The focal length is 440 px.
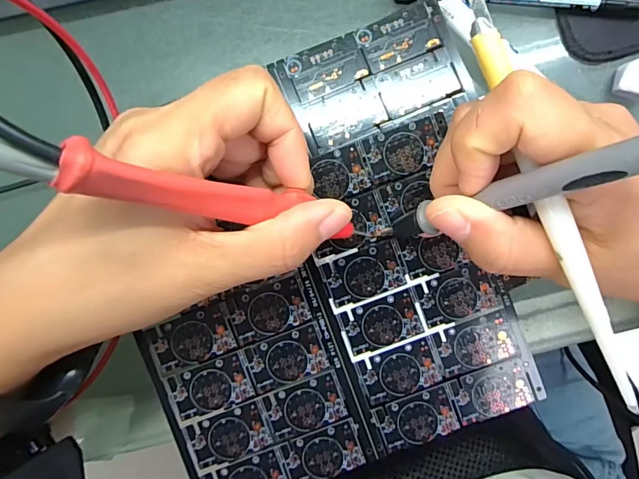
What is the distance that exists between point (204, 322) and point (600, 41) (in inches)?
9.96

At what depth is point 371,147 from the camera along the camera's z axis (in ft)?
0.65

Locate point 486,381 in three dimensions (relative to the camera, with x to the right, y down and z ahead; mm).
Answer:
(79, 66, 203)

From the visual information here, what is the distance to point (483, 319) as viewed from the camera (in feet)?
0.66

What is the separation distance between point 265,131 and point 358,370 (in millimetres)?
118

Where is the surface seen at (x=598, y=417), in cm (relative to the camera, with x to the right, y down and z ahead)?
(27.9, 17.7, 42.3)

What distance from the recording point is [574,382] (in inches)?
16.01

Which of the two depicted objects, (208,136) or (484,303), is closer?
(208,136)

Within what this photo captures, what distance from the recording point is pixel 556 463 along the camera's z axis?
1.134ft

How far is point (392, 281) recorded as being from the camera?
0.669 ft

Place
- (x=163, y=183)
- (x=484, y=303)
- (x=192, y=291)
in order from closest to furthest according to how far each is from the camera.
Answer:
(x=163, y=183), (x=192, y=291), (x=484, y=303)

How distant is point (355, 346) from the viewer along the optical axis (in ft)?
0.68

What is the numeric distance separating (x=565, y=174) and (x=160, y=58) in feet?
0.74

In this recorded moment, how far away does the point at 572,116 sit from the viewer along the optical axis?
0.384 ft

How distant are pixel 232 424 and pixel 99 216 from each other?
4.81 inches

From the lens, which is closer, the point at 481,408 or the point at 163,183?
the point at 163,183

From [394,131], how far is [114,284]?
130 millimetres

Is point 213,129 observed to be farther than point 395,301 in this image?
No

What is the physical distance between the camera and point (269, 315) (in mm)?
209

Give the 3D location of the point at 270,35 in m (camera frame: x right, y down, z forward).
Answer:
(-0.027, -0.117, 0.244)

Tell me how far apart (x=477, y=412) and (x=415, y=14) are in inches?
7.57

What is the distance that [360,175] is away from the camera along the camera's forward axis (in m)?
0.20

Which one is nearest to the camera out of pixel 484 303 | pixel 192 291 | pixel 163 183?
pixel 163 183
